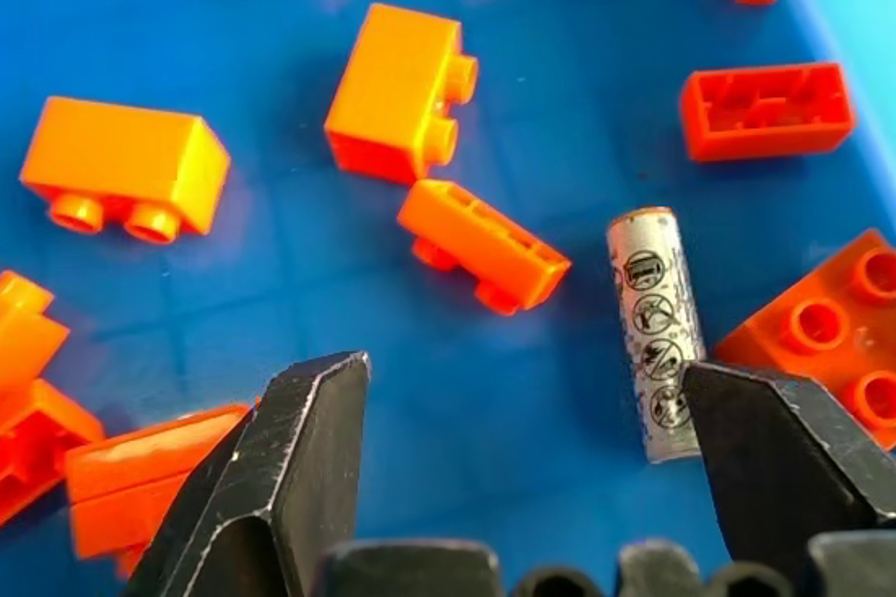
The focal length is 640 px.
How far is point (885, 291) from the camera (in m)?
0.115
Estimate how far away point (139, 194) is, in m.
0.123
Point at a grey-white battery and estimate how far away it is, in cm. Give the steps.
Pixel: (649, 269)
Endpoints: (640, 210), (685, 455)
Span in the image = sqrt((685 - 640)**2 + (455 - 210)**2) = 249 px
True span ~ 4.7 cm
Distance from the camera = focal length * true span / span in the image = 640 * 4.7 / 249 = 12.1 cm
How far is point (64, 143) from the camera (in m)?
0.126
